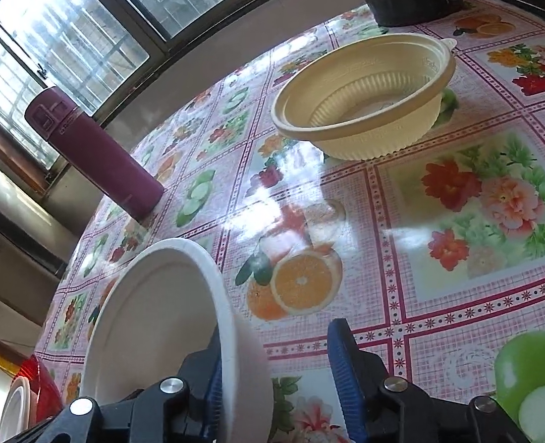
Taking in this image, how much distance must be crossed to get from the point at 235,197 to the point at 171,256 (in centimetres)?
13.7

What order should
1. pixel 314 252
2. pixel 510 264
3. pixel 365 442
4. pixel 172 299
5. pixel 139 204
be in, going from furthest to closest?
pixel 139 204
pixel 314 252
pixel 172 299
pixel 510 264
pixel 365 442

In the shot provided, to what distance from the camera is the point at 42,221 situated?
1589mm

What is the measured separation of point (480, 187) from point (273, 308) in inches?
5.49

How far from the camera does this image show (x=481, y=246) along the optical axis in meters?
0.12

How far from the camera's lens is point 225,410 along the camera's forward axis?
7.4cm

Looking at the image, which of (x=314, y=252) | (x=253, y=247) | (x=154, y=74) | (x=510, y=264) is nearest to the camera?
(x=510, y=264)

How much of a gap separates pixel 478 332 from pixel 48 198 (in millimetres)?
2310

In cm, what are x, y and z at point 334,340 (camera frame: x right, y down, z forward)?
(2.1, 4.1, 10.0)

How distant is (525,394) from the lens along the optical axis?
74mm

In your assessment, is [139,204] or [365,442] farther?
[139,204]

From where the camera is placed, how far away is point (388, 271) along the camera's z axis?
0.489 ft

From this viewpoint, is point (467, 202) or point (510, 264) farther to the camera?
point (467, 202)

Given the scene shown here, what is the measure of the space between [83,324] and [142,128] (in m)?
1.32

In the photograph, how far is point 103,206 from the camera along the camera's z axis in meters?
0.59

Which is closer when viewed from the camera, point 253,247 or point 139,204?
point 253,247

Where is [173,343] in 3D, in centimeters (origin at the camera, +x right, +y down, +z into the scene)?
(-6.0, 7.3, 17.1)

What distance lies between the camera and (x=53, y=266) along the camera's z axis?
1641 mm

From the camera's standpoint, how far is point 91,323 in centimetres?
31.2

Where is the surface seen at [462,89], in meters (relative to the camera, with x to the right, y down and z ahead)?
(0.151, -0.110, 0.200)

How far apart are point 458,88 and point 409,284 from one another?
178 mm

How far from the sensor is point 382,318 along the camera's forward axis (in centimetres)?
13.5

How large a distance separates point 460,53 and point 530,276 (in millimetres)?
242
